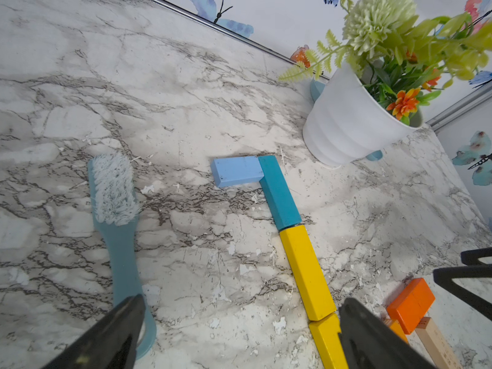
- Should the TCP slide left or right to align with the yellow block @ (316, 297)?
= right
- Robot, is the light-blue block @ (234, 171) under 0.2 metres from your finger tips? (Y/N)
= Y.
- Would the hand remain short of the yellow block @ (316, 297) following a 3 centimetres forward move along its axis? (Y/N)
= Y.
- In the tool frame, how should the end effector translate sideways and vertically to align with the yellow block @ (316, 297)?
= Right: 0.082 metres / down: 0.106 metres.
